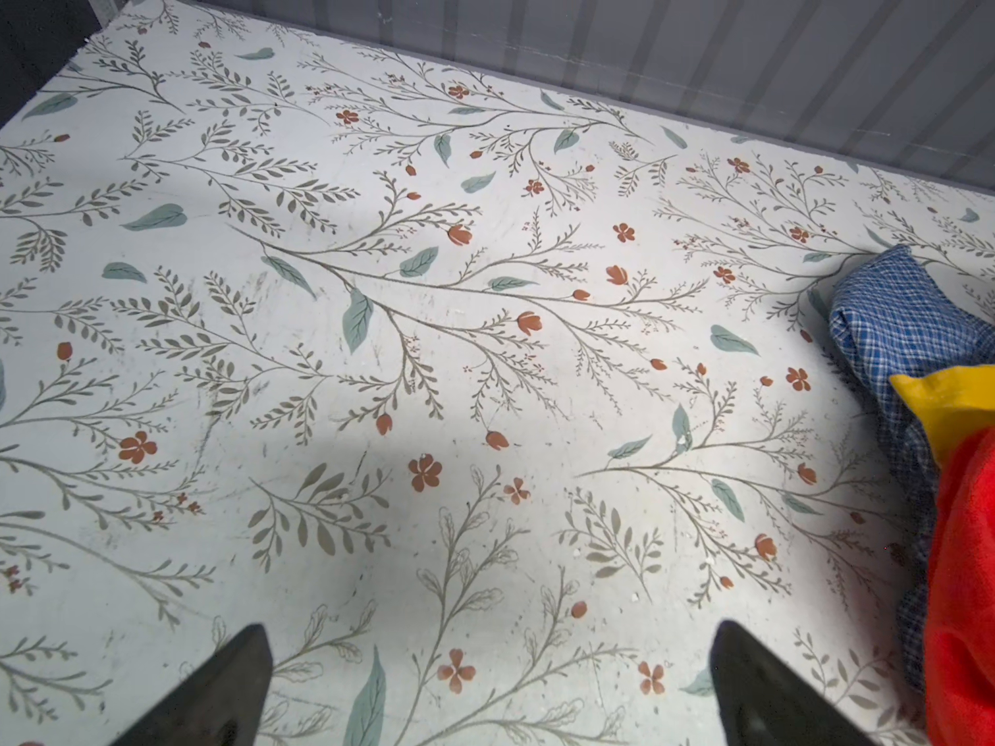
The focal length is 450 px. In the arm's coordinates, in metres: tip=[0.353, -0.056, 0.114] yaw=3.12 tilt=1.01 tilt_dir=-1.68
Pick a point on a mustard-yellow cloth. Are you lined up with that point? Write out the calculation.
Mustard-yellow cloth: pixel (961, 401)
Where the gripper would land, going straight down: (451, 663)
Offset right in the picture ≈ 0.252 m
Offset up in the picture ≈ 0.105 m
Picture right, in the arm's axes = (cos(yaw), sin(yaw)) = (cos(3.12), sin(3.12)) = (-1.000, 0.022)
Picture up, in the arm's axes = (-sin(yaw), cos(yaw)) = (-0.022, -1.000)
Move = offset right · picture right + offset up · picture up = 0.252 · (-1.000, 0.022) + 0.105 · (-0.022, -1.000) = (-0.254, -0.099) m
Target = tip + move = (0.353, -0.056) + (-0.254, -0.099) = (0.099, -0.155) m
Distance to move = √((-0.254)² + (-0.099)²) = 0.273 m
Lined up (within 0.02 m)? 0.273 ≥ 0.02, so no
